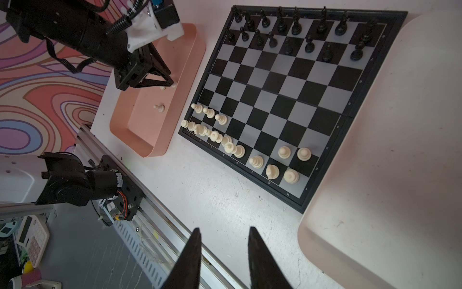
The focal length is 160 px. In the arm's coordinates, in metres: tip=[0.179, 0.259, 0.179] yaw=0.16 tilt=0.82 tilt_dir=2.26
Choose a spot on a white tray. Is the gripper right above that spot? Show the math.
White tray: at (388, 175)
Going straight down, the gripper lands at: (274, 202)
Offset right in the picture ≈ 0.128 m
Offset up in the picture ≈ 0.035 m
Picture right, in the arm's axes = (cos(yaw), sin(yaw)) = (cos(0.16), sin(0.16)) = (0.987, 0.159)
Picture up, in the arm's axes = (-sin(yaw), cos(yaw)) = (-0.159, 0.987)
Move = offset right × picture right + offset up × picture up = 0.128 × (0.987, 0.159) + 0.035 × (-0.159, 0.987) = (0.121, 0.055) m
Target = tip + move = (0.179, 0.259) + (0.121, 0.055) = (0.300, 0.314) m
Length of the move = √(0.121² + 0.055²) = 0.133 m
Lined up (within 0.02 m)? 0.133 ≥ 0.02, so no
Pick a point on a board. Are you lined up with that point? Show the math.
Board: at (288, 87)
Going straight down, the gripper lands at: (274, 202)
Offset right in the picture ≈ 0.034 m
Offset up in the picture ≈ 0.154 m
Picture right, in the arm's axes = (cos(yaw), sin(yaw)) = (cos(0.16), sin(0.16)) = (0.987, 0.159)
Picture up, in the arm's axes = (-sin(yaw), cos(yaw)) = (-0.159, 0.987)
Move = offset right × picture right + offset up × picture up = 0.034 × (0.987, 0.159) + 0.154 × (-0.159, 0.987) = (0.009, 0.157) m
Target = tip + move = (0.179, 0.259) + (0.009, 0.157) = (0.188, 0.416) m
Length of the move = √(0.009² + 0.157²) = 0.157 m
Lined up (within 0.02 m)? 0.157 ≥ 0.02, so no
